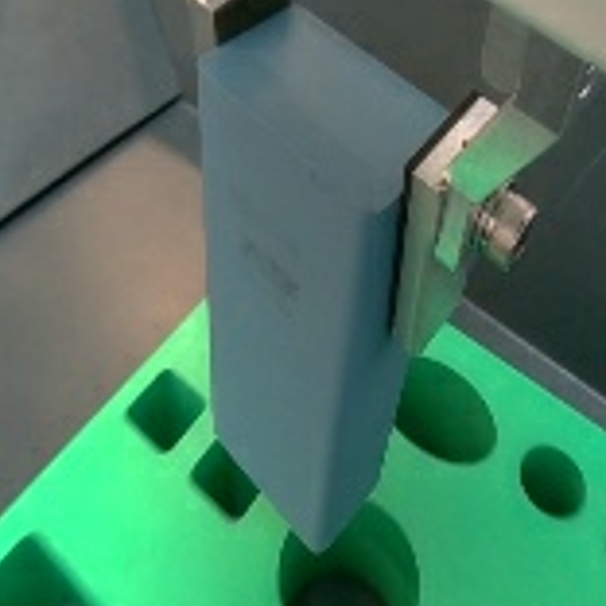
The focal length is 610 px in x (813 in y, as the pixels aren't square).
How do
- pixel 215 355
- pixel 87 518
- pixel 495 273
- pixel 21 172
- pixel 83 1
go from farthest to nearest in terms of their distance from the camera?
pixel 83 1
pixel 21 172
pixel 495 273
pixel 87 518
pixel 215 355

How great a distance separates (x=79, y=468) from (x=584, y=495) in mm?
205

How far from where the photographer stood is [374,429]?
0.510ft

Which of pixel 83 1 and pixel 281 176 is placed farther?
pixel 83 1

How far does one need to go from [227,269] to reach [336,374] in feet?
0.11

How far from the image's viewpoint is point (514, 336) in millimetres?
352

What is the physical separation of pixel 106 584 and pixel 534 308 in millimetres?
250

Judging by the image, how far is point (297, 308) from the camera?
12.9 centimetres

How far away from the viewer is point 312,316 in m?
0.13

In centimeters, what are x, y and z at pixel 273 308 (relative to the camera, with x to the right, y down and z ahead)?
(-0.6, 0.1, 13.5)

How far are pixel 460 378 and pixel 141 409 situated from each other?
0.471 feet

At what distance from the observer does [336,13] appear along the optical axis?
1.267 ft

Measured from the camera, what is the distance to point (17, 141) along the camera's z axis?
0.41 metres

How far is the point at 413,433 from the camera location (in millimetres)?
306

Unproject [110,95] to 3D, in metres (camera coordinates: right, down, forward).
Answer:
(-0.139, -0.113, 0.445)

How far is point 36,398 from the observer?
0.32 m

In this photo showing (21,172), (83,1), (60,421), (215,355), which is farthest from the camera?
(83,1)

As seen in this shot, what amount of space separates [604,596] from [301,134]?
7.25 inches

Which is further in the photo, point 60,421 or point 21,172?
point 21,172

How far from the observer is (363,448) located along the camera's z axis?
0.15 metres

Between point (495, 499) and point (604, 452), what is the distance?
0.05m

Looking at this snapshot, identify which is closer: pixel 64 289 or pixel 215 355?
pixel 215 355

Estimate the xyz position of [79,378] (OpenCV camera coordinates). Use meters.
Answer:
(-0.122, 0.031, 0.328)
